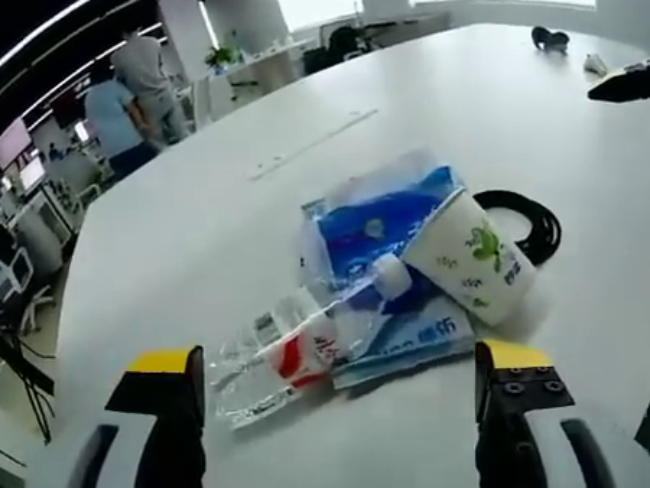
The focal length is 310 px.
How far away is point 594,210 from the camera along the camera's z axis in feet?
0.749

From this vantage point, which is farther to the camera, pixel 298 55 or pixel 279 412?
pixel 298 55

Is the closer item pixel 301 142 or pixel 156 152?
pixel 301 142

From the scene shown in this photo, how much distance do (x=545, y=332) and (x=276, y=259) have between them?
0.270m

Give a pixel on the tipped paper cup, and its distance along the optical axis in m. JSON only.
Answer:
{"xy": [471, 253], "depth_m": 0.172}

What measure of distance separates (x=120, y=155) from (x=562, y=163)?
8.999 feet

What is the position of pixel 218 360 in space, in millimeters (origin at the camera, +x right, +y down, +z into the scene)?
(-95, 106, 249)

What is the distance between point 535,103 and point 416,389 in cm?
53.9

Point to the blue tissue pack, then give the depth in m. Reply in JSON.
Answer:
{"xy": [376, 224], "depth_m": 0.266}

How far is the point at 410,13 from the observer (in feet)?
7.015

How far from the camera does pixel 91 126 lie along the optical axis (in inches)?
72.55

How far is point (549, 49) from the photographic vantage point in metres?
0.666

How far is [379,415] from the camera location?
183mm

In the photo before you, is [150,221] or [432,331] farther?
[150,221]

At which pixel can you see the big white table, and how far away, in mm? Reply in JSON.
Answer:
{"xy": [272, 210], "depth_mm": 407}

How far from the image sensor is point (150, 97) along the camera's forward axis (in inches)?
77.72

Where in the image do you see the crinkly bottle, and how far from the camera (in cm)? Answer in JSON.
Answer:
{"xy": [286, 361], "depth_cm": 18.0}

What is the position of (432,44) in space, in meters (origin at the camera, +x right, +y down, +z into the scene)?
(0.450, -0.824, 1.016)

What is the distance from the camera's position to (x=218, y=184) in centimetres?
52.9

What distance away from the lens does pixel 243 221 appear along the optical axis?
16.11 inches

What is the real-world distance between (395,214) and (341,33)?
101.69 inches
